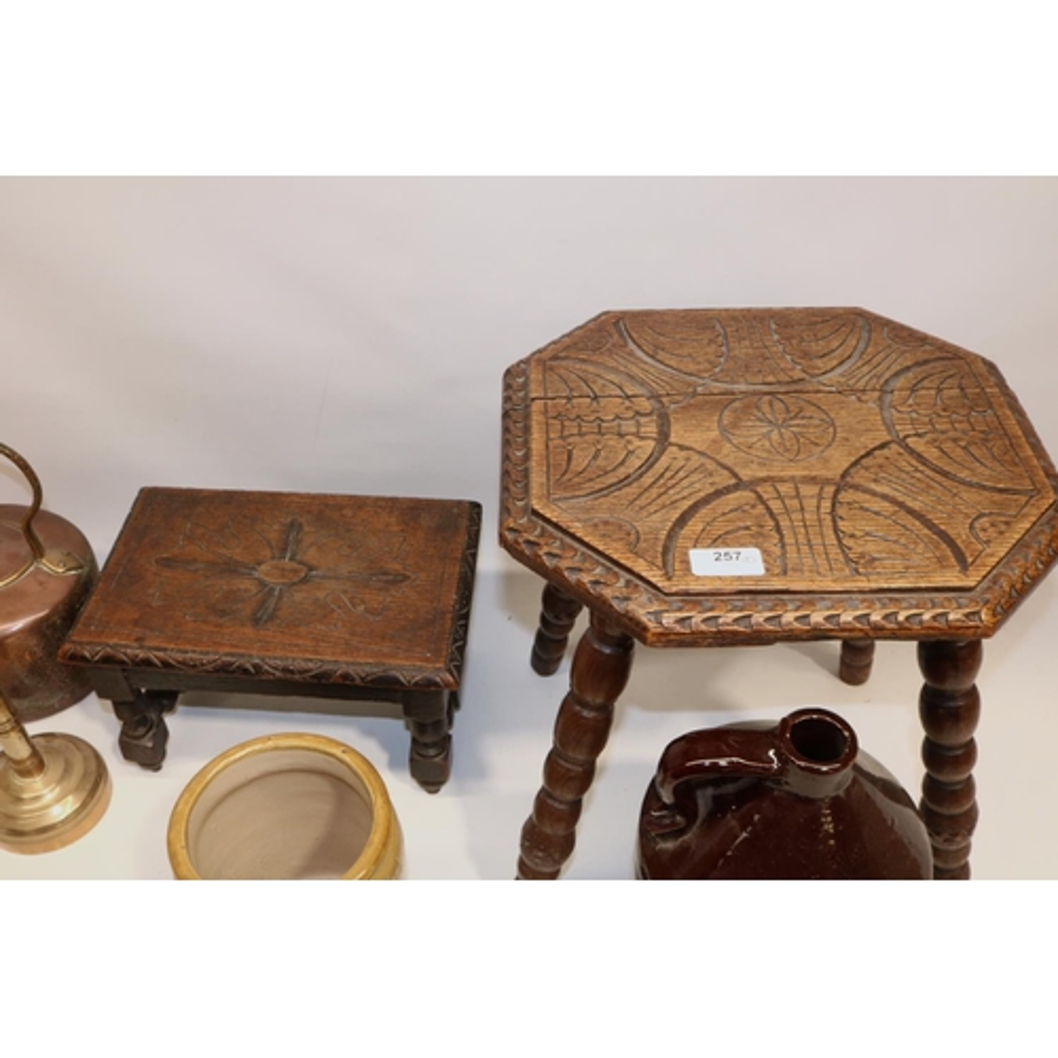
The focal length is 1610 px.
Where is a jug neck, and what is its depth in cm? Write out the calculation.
Position in the image: (815, 754)
Endpoints: (811, 709), (819, 796)
Apparent span = sqrt((819 - 811)**2 + (796 - 709)**2) = 87 px
True span ~ 5.2 cm
Distance = focal length * true span / apparent span = 1610 * 5.2 / 87 = 96.2 cm
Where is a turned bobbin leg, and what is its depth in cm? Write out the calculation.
Position in the image: (576, 748)
Endpoints: (536, 879), (612, 625)
Apparent span = sqrt((612 - 536)**2 + (879 - 625)**2) = 265 px
True span ~ 17.7 cm
Distance = focal length * true span / apparent span = 1610 * 17.7 / 265 = 107.5 cm
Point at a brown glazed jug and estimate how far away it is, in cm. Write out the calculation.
Position in the image: (779, 807)
Endpoints: (644, 800), (917, 813)
Apparent span = sqrt((917 - 644)**2 + (813 - 800)**2) = 273 px
True span ~ 16.7 cm
Distance = focal length * true span / apparent span = 1610 * 16.7 / 273 = 98.5 cm
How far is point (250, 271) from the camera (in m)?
1.30
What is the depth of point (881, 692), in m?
1.33
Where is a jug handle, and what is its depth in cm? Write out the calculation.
Position in the image: (705, 769)
Endpoints: (644, 819), (775, 733)
Apparent span = sqrt((775 - 644)**2 + (819 - 733)**2) = 157 px
True span ~ 9.6 cm
Distance = focal length * true span / apparent span = 1610 * 9.6 / 157 = 98.4 cm
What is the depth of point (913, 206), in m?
1.26
